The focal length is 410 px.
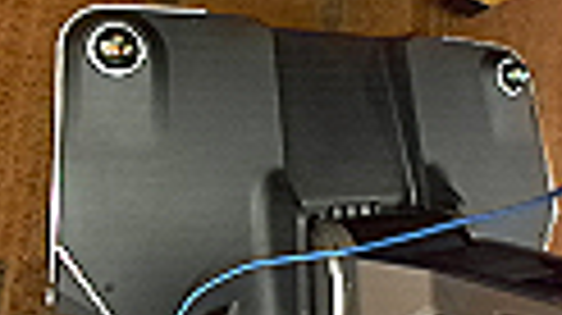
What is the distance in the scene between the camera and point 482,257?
0.34 metres

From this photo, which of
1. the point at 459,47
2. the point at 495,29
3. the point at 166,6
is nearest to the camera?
the point at 459,47

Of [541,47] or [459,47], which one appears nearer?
[459,47]

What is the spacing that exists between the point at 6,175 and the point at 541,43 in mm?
1200

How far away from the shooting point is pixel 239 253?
421 mm

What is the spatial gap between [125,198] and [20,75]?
383mm

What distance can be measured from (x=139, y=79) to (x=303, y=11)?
0.48 metres

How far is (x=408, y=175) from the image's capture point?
544mm

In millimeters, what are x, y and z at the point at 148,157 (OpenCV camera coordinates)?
(-133, 0, 420)

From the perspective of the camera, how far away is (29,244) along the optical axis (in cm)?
63.6

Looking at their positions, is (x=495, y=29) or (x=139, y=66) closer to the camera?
(x=139, y=66)

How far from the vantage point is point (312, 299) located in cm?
39.6

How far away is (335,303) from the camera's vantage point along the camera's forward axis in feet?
1.20

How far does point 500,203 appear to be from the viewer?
558mm

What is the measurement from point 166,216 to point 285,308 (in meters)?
0.15

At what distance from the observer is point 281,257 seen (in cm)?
37.5

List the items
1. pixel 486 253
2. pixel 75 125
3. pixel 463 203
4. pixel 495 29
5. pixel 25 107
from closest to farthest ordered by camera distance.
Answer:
pixel 486 253 < pixel 75 125 < pixel 463 203 < pixel 25 107 < pixel 495 29

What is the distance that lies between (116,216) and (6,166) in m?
0.34

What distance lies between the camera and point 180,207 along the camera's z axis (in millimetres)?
418

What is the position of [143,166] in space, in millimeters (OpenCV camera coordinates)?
(-136, 9, 417)

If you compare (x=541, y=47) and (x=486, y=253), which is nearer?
(x=486, y=253)

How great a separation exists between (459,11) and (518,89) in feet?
1.37

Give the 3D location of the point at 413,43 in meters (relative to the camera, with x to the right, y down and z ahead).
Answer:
(0.181, -0.157, 0.559)
